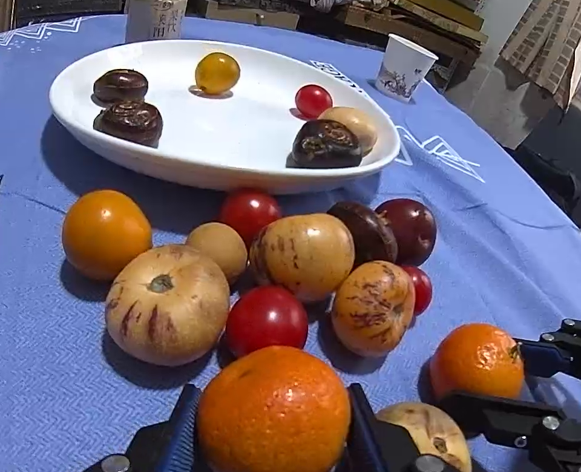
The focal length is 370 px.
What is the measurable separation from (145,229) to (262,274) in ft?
0.169

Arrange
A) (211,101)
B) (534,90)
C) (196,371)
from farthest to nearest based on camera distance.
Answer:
(534,90), (211,101), (196,371)

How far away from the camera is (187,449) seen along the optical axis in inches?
3.42

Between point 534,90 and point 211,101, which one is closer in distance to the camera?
point 211,101

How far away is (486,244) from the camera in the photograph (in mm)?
264

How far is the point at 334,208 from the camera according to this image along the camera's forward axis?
0.596ft

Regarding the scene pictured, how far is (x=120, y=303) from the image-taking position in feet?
0.375

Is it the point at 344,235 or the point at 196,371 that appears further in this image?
the point at 344,235

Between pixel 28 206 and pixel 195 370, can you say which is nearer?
pixel 195 370

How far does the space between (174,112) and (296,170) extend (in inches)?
5.44

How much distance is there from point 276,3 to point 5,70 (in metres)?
1.191

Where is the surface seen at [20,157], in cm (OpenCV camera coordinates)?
(-17.3, -6.0, 19.4)

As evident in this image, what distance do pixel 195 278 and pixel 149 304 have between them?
0.062ft

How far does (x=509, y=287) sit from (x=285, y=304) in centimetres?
19.2

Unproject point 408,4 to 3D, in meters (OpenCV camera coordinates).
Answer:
(0.480, -0.963, 1.251)

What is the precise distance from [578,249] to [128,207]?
469 mm

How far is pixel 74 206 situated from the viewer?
13.5cm

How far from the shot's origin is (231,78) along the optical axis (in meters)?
0.291

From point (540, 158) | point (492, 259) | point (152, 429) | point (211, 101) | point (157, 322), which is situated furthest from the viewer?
point (540, 158)

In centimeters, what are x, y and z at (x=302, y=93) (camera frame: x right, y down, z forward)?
(1.1, -12.3, 30.3)

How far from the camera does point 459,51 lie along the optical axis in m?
1.447

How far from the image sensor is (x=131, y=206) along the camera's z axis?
0.143 metres

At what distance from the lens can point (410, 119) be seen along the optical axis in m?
0.439
